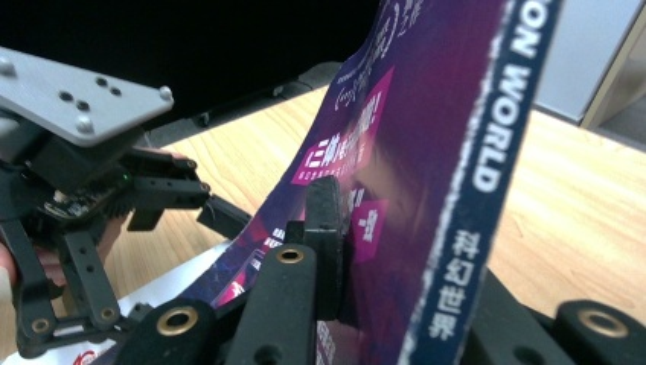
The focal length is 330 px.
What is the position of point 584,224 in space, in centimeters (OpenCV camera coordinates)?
(21.2, 3.3, 26.4)

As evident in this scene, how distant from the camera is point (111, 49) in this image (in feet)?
3.449

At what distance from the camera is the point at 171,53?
116.8 centimetres

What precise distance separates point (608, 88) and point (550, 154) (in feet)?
3.880

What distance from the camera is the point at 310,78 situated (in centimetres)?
164.9

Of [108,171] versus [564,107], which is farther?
[564,107]

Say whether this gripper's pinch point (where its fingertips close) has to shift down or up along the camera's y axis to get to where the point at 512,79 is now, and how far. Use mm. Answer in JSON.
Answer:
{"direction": "up", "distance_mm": 21}

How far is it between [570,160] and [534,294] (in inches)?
6.73

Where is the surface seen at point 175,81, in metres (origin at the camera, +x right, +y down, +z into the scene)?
(-0.544, -0.383, 1.234)

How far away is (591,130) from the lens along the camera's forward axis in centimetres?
132.1

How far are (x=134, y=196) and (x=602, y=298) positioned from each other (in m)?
0.304

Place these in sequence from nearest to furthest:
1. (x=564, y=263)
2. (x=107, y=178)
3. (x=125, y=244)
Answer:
(x=107, y=178)
(x=564, y=263)
(x=125, y=244)

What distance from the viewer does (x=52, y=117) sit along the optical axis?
5.17 inches

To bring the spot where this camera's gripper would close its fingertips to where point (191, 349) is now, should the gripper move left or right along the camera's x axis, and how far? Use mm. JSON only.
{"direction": "left", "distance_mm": 30}

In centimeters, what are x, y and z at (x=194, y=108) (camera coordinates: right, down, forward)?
(-51.8, -30.5, 134.8)

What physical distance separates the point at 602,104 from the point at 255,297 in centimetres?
159.7

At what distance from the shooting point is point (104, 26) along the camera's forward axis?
1.006m

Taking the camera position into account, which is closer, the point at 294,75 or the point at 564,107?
the point at 564,107

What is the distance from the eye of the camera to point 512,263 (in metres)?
0.241

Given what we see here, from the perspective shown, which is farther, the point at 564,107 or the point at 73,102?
the point at 564,107

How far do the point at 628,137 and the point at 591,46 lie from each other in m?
0.417

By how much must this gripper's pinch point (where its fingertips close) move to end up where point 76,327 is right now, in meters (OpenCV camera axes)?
(-0.111, 0.053, 0.025)

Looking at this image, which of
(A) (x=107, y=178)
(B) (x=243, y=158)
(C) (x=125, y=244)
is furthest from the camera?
(B) (x=243, y=158)

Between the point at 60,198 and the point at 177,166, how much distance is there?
0.248 ft

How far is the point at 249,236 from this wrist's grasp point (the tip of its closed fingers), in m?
0.113

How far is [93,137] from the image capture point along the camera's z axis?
0.456 feet

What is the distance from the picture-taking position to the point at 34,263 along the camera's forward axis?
13.7 centimetres
